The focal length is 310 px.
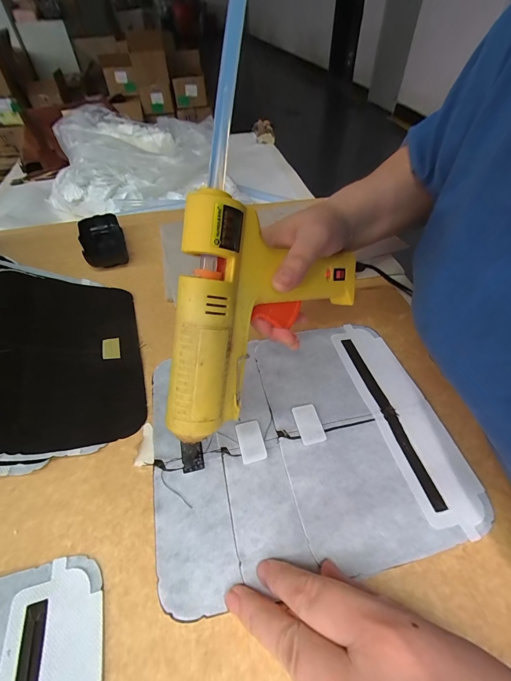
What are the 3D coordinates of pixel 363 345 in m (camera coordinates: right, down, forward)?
(0.108, 0.005, 0.311)

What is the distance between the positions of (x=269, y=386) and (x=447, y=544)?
0.162m

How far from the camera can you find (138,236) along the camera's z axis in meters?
0.456

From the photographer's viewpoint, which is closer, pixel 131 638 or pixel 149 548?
pixel 131 638

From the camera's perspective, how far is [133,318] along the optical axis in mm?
351

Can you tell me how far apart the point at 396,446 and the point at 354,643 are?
0.138 m

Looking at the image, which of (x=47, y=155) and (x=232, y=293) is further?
(x=47, y=155)

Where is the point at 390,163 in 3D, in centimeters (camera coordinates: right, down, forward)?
(15.3, -20.1, 35.1)

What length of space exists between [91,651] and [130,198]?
0.622 meters

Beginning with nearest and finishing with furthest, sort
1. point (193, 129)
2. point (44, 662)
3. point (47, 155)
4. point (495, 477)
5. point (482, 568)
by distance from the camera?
point (44, 662), point (482, 568), point (495, 477), point (193, 129), point (47, 155)

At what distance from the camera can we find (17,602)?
0.595 feet

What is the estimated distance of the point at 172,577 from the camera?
0.190 meters

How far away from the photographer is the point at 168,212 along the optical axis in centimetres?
51.1

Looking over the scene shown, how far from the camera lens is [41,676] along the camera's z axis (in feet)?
0.530

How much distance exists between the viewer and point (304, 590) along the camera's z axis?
5.99 inches

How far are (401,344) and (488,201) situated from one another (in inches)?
5.59

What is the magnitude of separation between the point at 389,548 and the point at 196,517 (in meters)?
0.126

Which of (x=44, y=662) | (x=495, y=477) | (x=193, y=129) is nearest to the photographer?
(x=44, y=662)

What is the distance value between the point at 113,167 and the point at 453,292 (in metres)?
0.624

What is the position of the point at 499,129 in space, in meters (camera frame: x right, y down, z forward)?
(0.159, -0.138, 0.202)

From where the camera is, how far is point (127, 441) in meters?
0.250

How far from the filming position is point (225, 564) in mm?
194

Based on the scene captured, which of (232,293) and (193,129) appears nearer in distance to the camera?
(232,293)
